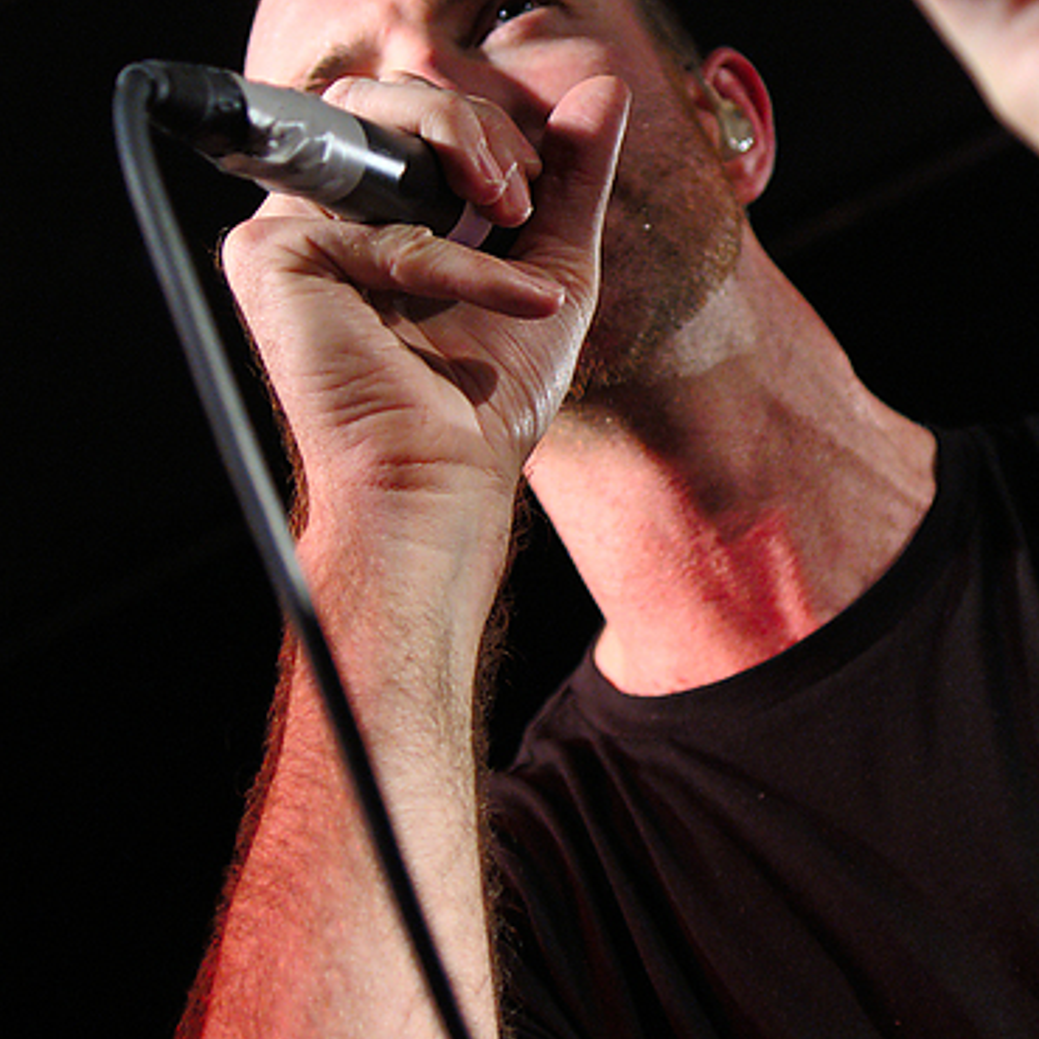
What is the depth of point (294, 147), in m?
0.580
